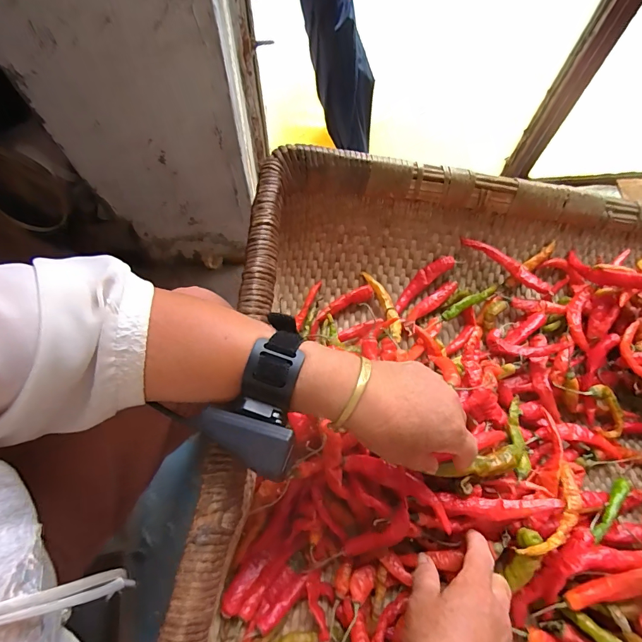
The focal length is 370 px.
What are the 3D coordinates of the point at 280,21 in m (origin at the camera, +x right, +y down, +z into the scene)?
(-0.062, -0.460, 0.575)

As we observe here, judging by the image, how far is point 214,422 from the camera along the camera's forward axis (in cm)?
25.8

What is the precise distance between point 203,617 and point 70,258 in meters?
0.258

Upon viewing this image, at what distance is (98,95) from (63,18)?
0.088 m

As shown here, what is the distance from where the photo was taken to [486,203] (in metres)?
0.435

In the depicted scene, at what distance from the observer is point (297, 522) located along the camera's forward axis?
1.105 feet

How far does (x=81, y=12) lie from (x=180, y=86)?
116 millimetres

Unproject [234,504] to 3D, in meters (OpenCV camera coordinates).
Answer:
(-0.066, 0.139, 0.285)

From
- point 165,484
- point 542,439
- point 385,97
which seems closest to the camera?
point 542,439

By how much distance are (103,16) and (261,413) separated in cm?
44.9

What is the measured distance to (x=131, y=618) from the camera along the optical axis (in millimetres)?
541

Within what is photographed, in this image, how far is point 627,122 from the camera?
999mm

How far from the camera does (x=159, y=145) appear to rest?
1.841ft

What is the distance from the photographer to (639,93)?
959 mm

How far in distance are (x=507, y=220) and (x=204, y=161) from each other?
0.456m

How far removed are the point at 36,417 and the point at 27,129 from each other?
1.763ft

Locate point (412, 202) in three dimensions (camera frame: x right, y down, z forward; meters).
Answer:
(0.106, -0.137, 0.433)

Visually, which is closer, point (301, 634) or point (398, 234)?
point (301, 634)

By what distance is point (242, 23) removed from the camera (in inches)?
22.52

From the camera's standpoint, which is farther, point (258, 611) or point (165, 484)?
point (165, 484)

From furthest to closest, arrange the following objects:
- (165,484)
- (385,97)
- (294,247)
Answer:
(385,97) → (165,484) → (294,247)

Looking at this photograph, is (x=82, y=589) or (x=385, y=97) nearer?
(x=82, y=589)

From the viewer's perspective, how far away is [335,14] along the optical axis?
533 millimetres
